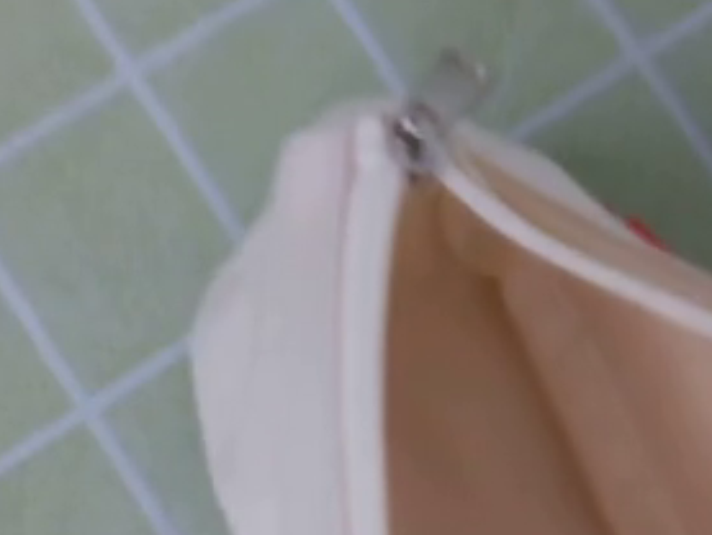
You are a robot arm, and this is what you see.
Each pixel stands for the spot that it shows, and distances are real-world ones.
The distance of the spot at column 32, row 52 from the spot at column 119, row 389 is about 6.6 cm.
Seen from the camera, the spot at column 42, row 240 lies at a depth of 28.9 cm.
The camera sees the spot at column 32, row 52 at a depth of 29.6 cm.
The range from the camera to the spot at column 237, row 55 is 29.9 cm.
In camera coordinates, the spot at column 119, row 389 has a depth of 28.4 cm.
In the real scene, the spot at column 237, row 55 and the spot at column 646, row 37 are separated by 7.8 cm, point to point.
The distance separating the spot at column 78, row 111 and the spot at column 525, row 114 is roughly 8.4 cm.
